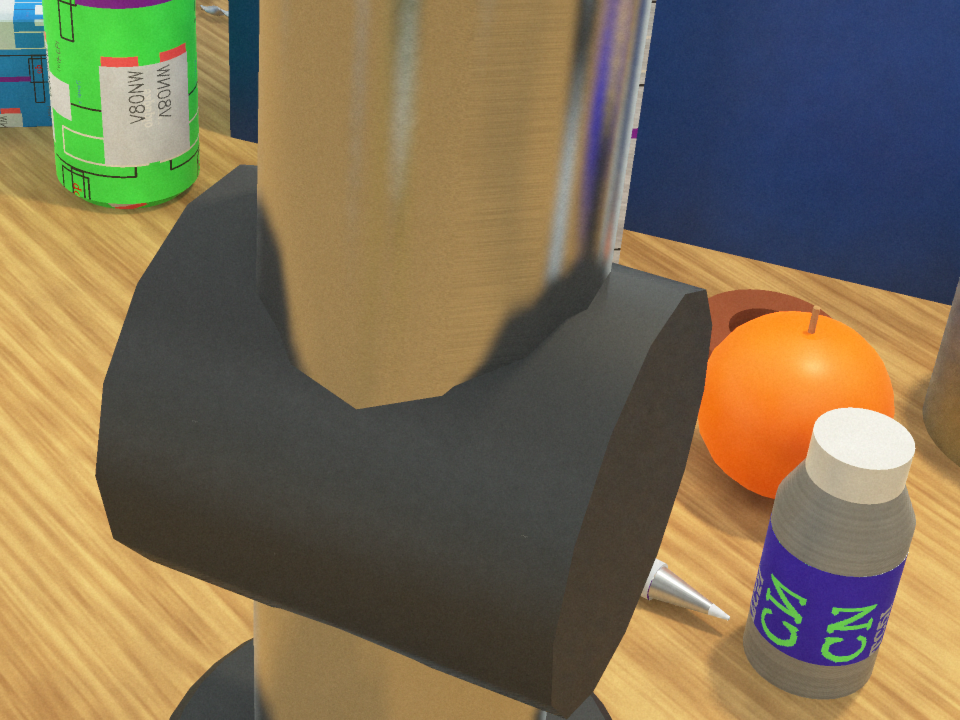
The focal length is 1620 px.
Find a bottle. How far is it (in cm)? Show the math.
Pixel: (833, 557)
Endpoints: (799, 695), (870, 410)
Apparent size = √((870 − 799)² + (695 − 410)²) = 294 px
Physical size ≈ 9.5 cm
Depth = focal length × physical size ÷ apparent size = 1620 × 9.5 ÷ 294 = 52.3 cm
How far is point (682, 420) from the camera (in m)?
0.378
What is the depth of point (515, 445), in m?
0.315
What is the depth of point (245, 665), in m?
0.460
